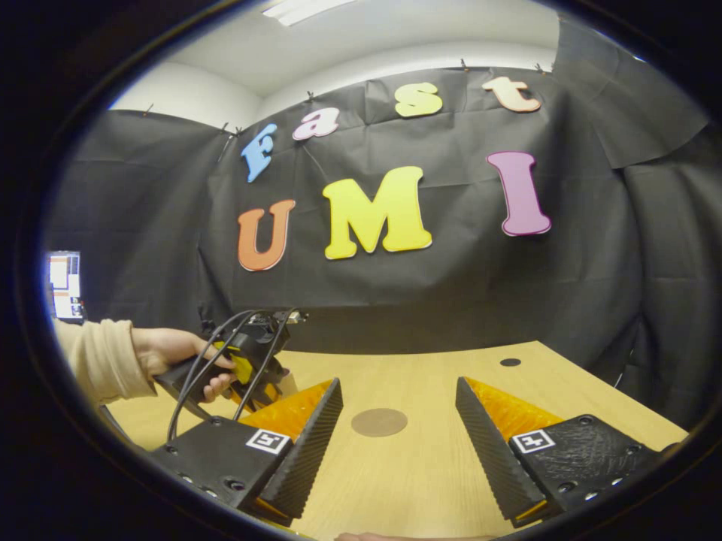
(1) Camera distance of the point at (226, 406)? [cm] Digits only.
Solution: 38
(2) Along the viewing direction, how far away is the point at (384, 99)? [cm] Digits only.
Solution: 83
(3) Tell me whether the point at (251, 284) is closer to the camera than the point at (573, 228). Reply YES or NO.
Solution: NO
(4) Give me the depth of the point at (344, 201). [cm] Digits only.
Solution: 83
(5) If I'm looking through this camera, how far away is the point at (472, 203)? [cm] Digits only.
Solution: 63
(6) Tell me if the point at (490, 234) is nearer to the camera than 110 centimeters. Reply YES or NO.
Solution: YES
